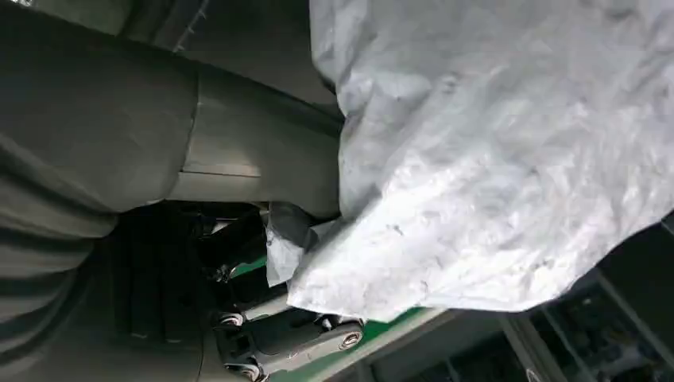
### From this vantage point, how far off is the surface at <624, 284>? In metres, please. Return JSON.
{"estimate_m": 0.272}

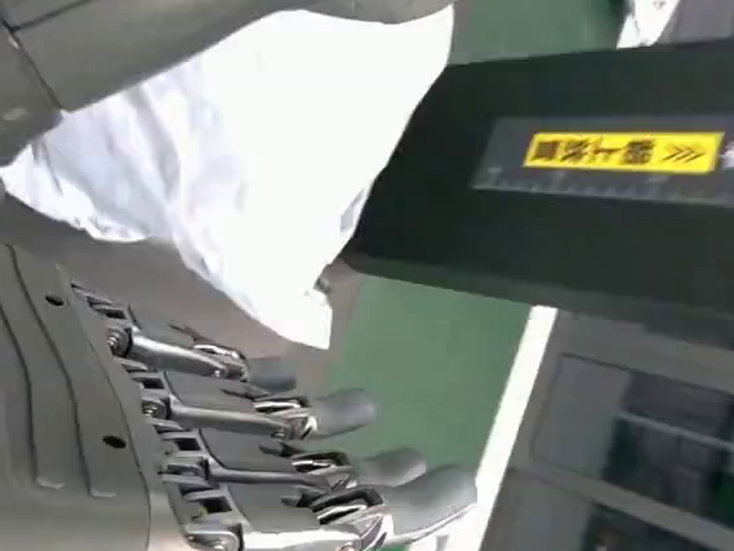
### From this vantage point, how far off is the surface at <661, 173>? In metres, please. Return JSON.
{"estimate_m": 0.291}

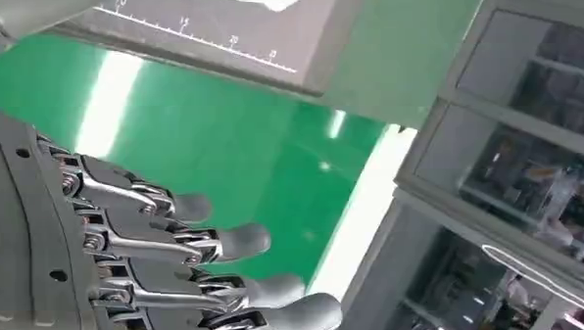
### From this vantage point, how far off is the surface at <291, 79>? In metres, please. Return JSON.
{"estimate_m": 0.413}

